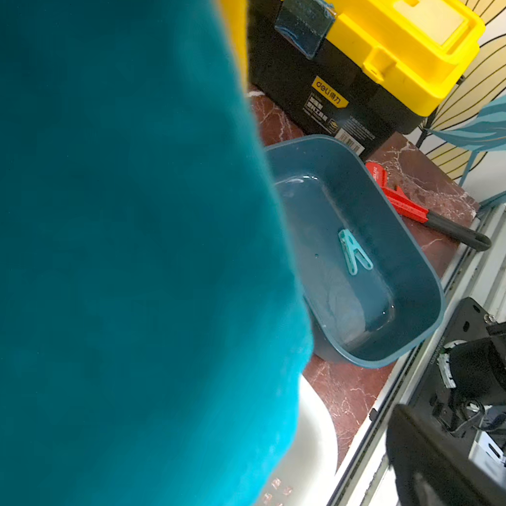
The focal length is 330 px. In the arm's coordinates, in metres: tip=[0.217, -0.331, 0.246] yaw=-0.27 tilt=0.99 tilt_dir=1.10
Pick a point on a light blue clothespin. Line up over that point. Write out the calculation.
Light blue clothespin: pixel (353, 251)
Going straight down, the gripper lands at: (149, 421)
Gap right in the picture: about 0.236 m
Gap up in the picture: about 0.176 m
Picture right, in the arm's axes = (cos(yaw), sin(yaw)) = (cos(-0.27), sin(-0.27)) = (0.964, -0.267)
Picture up, in the arm's axes = (-sin(yaw), cos(yaw)) = (0.267, 0.964)
Move = gap right * picture right + gap up * picture up = 0.236 * (0.964, -0.267) + 0.176 * (0.267, 0.964) = (0.274, 0.107) m
Target = tip + move = (0.217, -0.331) + (0.274, 0.107) = (0.491, -0.224) m
Distance to move = sqrt(0.274^2 + 0.107^2) = 0.294 m
Lined up to begin with (within 0.02 m)? 0.294 >= 0.02, so no
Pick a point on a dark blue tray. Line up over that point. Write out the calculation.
Dark blue tray: pixel (375, 310)
Going straight down, the gripper lands at: (149, 421)
Gap right in the picture: about 0.260 m
Gap up in the picture: about 0.109 m
Picture right, in the arm's axes = (cos(yaw), sin(yaw)) = (cos(-0.27), sin(-0.27)) = (0.964, -0.267)
Picture up, in the arm's axes = (-sin(yaw), cos(yaw)) = (0.267, 0.964)
Move = gap right * picture right + gap up * picture up = 0.260 * (0.964, -0.267) + 0.109 * (0.267, 0.964) = (0.280, 0.036) m
Target = tip + move = (0.217, -0.331) + (0.280, 0.036) = (0.497, -0.295) m
Distance to move = sqrt(0.280^2 + 0.036^2) = 0.282 m
Lined up to begin with (within 0.02 m)? 0.282 >= 0.02, so no
